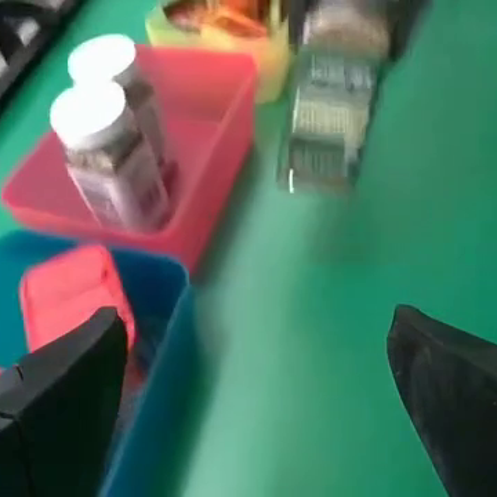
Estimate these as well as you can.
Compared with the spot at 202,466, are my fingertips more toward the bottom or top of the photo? Top
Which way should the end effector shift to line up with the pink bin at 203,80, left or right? Left
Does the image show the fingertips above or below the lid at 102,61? Below
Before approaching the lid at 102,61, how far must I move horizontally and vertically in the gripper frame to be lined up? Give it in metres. Left: 0.085 metres / up: 0.074 metres
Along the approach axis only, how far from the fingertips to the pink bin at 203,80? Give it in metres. 0.336 metres
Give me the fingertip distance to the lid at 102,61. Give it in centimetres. 24.7 centimetres
